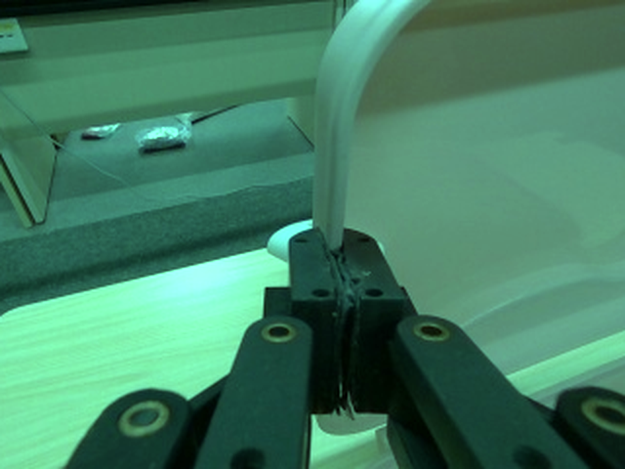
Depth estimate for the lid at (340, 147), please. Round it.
About 4 inches.

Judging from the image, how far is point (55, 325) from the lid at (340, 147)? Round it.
About 15 inches.

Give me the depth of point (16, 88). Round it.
About 49 inches.

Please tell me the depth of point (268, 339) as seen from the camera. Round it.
About 3 inches.

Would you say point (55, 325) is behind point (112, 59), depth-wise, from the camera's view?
No.

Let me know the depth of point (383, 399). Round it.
About 3 inches.

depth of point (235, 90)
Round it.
About 58 inches.

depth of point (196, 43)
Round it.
About 52 inches.

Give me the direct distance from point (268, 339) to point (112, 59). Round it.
About 58 inches.

